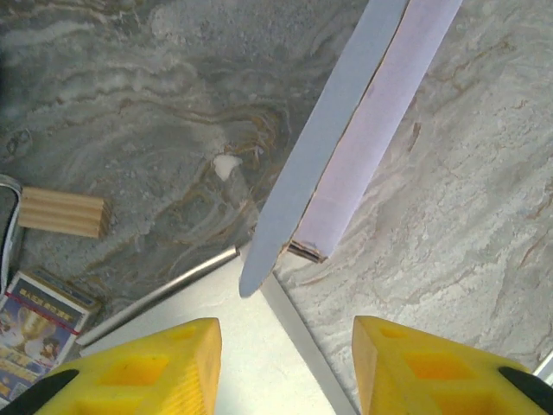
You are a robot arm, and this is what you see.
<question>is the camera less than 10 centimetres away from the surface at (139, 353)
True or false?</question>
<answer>true</answer>
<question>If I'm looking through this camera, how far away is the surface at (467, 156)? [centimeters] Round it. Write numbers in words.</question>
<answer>twenty-seven centimetres</answer>
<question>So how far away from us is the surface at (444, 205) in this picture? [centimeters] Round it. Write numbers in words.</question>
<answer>twenty-seven centimetres</answer>
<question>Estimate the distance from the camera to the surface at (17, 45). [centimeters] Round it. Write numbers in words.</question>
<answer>twenty-six centimetres</answer>
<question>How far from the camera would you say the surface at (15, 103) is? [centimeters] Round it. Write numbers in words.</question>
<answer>twenty-six centimetres</answer>
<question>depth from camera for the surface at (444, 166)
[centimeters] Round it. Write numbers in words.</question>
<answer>twenty-seven centimetres</answer>
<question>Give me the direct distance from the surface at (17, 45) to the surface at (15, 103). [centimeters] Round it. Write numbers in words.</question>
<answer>four centimetres</answer>
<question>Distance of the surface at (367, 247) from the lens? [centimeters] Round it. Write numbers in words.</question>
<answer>twenty-seven centimetres</answer>
